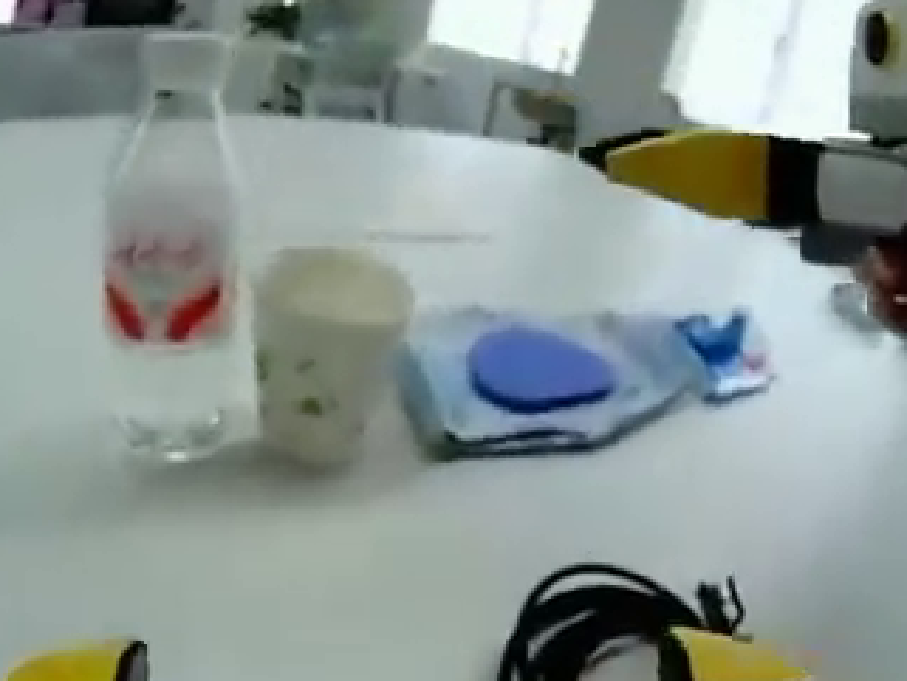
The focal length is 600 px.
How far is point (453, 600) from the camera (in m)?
0.224
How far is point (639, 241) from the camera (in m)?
0.741
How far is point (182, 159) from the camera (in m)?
0.188
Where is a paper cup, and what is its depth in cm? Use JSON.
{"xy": [332, 351], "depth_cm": 23.1}
